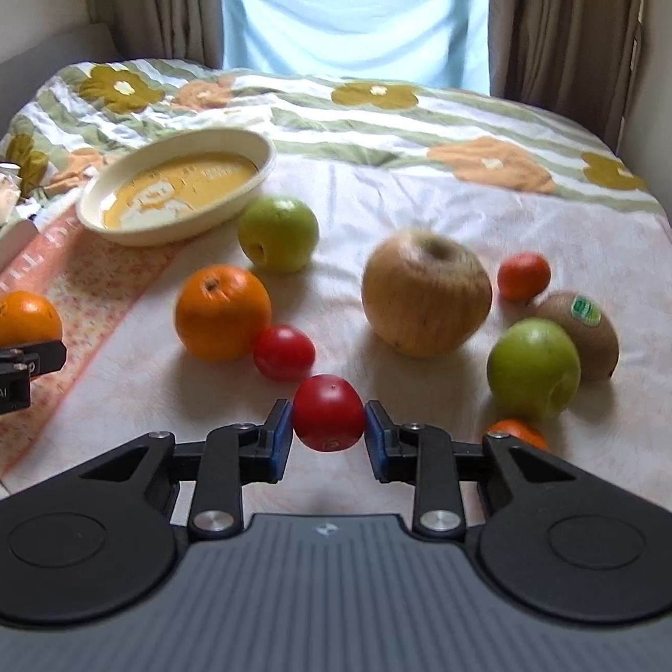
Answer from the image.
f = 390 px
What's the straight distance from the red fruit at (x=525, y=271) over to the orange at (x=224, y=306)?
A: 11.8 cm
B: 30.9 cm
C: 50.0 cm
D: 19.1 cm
D
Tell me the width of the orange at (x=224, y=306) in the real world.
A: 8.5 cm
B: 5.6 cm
B
